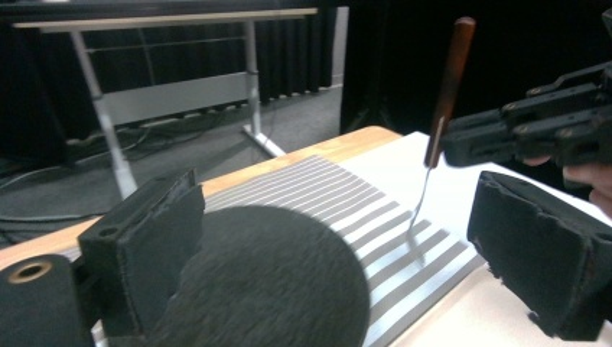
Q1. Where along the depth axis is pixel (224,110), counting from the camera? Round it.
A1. 88 inches

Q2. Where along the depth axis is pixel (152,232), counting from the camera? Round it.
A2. 3 inches

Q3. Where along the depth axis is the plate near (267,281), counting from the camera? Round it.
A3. 11 inches

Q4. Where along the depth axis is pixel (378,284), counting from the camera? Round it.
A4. 11 inches

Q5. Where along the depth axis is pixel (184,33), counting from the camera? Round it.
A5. 68 inches

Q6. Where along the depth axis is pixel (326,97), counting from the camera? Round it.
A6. 100 inches

